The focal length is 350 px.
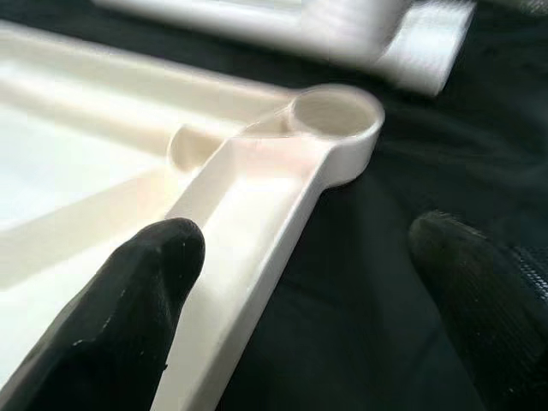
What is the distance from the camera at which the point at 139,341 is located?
6.5 cm

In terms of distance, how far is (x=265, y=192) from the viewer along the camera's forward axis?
0.19 metres

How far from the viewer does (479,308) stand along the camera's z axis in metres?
0.07

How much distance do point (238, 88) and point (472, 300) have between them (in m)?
0.17

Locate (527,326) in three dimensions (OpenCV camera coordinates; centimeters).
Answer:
(4.4, 2.1, 6.1)

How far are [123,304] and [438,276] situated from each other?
0.227ft

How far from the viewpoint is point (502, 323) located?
6.6 cm

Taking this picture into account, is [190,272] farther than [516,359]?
Yes

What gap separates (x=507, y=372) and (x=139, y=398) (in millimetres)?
69

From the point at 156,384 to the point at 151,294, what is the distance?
0.02m

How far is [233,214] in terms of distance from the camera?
0.577 feet

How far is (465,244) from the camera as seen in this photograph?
0.08 m

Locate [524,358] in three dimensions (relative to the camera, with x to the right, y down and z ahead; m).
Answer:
(0.043, 0.027, 0.061)

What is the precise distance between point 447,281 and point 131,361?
6.9cm

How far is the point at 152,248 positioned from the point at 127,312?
0.052 ft

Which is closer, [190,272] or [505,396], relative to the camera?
[505,396]

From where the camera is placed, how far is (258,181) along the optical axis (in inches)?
7.47

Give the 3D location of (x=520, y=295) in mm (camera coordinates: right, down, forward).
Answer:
(44, 16, 63)

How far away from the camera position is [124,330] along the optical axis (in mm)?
60

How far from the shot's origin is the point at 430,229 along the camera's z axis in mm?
91
